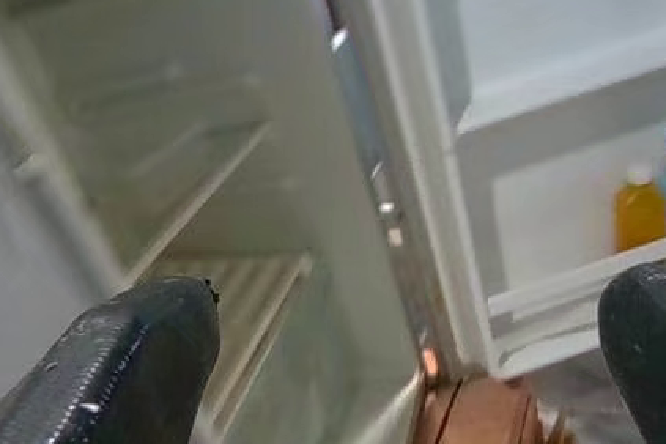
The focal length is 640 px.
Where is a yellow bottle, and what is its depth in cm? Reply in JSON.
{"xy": [643, 205], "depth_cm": 75.7}
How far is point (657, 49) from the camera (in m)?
0.67
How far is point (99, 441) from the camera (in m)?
0.06
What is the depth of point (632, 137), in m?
0.74
